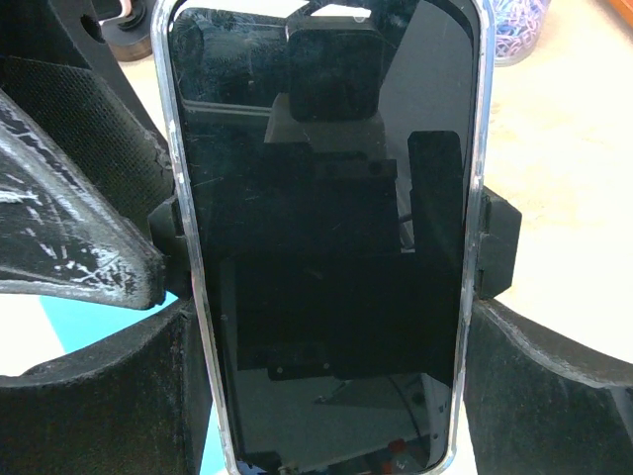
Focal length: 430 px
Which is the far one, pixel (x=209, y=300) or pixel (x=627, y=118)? pixel (x=627, y=118)
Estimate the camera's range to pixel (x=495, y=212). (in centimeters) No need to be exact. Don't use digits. eleven centimetres
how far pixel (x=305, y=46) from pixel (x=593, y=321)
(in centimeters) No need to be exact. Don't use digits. twenty-nine centimetres
